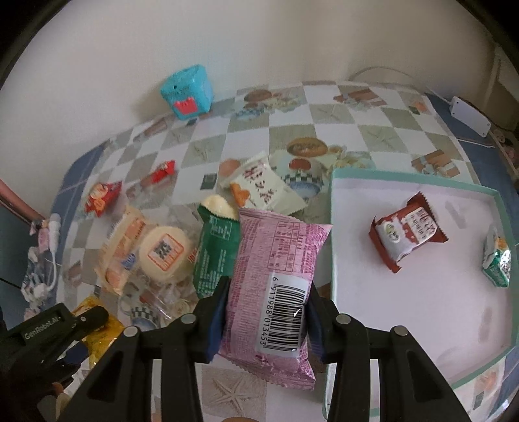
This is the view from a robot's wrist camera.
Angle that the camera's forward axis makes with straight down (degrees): 31
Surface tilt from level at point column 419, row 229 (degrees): 1
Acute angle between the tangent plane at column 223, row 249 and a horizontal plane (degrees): 47
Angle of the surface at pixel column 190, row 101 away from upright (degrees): 9
